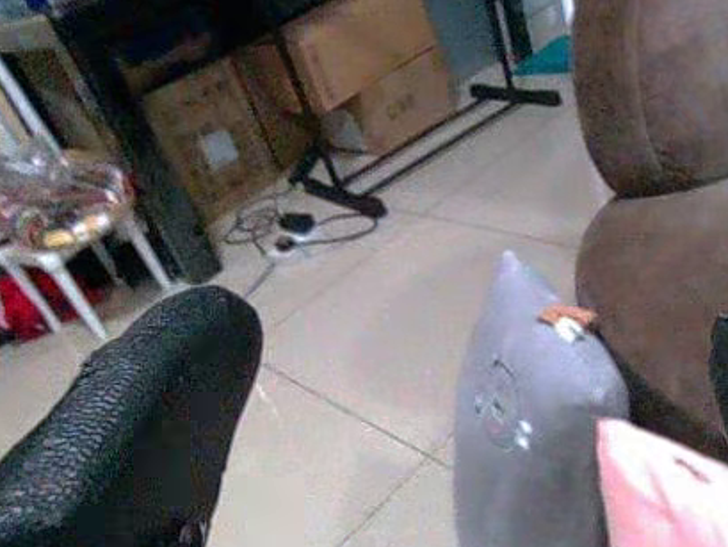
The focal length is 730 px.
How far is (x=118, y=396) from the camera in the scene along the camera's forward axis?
0.071 m

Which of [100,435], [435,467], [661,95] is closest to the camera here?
[100,435]

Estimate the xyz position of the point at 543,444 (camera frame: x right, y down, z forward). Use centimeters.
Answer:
(15.2, 14.5, 60.3)

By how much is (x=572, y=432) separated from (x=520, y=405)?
5.6 centimetres

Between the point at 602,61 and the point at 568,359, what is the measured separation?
319 mm

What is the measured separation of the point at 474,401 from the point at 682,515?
0.838 ft

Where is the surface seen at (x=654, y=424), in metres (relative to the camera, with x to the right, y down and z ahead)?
(0.246, 0.129, 0.597)

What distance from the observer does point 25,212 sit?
5.294 feet

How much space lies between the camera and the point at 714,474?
0.481 metres

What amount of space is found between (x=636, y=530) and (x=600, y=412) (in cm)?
9.4

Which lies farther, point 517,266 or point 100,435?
point 517,266

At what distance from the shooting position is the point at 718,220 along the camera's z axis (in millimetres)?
663

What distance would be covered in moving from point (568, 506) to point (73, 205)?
136.8 cm

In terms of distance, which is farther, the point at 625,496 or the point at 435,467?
the point at 435,467

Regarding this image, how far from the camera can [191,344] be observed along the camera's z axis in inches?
3.18

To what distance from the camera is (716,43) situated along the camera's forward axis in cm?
71.1

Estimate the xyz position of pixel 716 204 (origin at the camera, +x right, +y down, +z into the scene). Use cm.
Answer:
(35.2, -6.9, 69.6)

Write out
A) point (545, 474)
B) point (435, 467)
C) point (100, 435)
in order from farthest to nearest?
point (435, 467) > point (545, 474) > point (100, 435)

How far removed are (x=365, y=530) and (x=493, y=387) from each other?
0.450m

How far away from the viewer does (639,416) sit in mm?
608

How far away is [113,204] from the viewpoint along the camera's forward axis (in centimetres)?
168.4

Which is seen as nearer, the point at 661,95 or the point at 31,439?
the point at 31,439

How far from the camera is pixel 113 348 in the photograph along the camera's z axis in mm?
80
